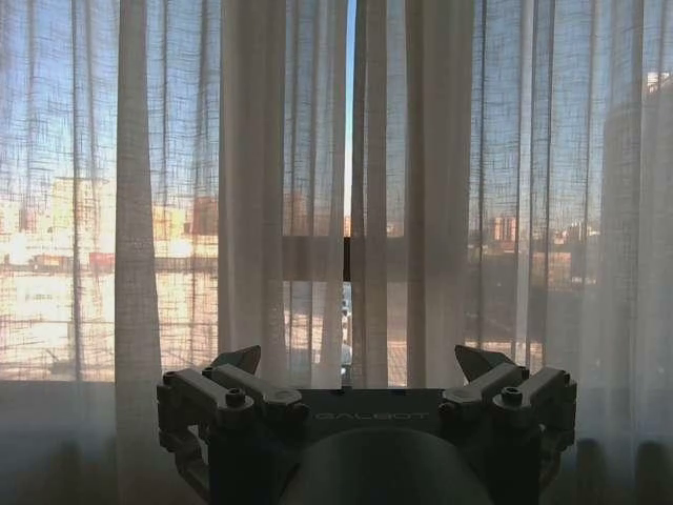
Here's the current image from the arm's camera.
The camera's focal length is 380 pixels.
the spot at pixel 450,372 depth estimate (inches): 28.5
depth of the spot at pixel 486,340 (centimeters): 74.7
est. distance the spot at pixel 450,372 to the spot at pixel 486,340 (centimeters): 9.9
